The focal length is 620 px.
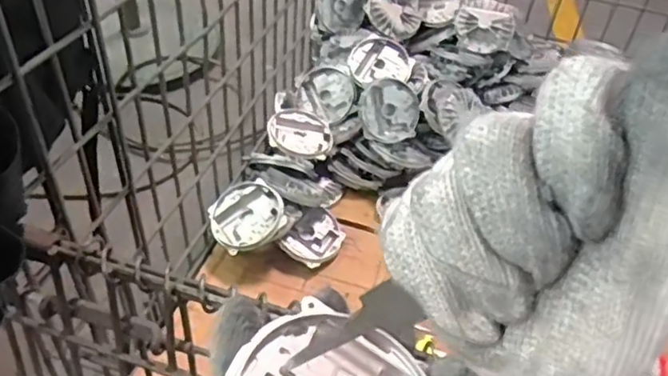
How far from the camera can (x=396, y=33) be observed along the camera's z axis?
1.226 m

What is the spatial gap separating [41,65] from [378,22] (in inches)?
31.61

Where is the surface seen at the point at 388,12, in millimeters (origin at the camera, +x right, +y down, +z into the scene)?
(107, -344, 1215)

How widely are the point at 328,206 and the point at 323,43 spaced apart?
36.3 cm

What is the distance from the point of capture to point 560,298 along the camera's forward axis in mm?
201

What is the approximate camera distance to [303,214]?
0.966 metres

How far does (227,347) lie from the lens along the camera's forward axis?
0.909 feet

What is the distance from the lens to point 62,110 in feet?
1.817

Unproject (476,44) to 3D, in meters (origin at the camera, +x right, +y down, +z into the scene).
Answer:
(0.272, -0.274, 1.183)

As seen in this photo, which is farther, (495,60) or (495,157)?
(495,60)

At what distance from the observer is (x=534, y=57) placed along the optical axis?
1.213 meters

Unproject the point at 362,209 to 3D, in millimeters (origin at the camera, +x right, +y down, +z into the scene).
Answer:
(47, 35, 1027)

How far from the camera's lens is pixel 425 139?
1.088 metres

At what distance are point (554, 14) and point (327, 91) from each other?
1.408 metres

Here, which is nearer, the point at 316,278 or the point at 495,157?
the point at 495,157

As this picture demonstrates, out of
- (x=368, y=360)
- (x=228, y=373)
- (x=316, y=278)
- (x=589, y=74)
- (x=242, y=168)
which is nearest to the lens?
(x=589, y=74)

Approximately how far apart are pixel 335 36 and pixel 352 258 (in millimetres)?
477

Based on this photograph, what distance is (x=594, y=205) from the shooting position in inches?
7.15

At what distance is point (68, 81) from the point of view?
21.96 inches

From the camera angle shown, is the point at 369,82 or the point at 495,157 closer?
the point at 495,157

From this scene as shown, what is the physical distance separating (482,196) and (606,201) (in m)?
0.036

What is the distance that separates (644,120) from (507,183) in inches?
1.63

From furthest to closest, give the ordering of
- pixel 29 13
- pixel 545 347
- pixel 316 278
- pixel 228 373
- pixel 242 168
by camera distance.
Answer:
pixel 242 168 → pixel 316 278 → pixel 29 13 → pixel 228 373 → pixel 545 347
